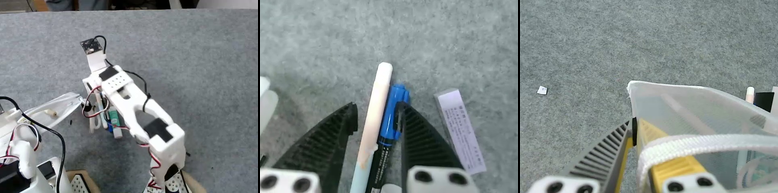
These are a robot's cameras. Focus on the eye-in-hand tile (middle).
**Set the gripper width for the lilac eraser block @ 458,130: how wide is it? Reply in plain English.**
Maybe 1.6 cm.

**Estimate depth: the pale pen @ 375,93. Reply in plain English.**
14.8 cm from the camera.

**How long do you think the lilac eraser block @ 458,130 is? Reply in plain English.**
It measures roughly 6.2 cm.

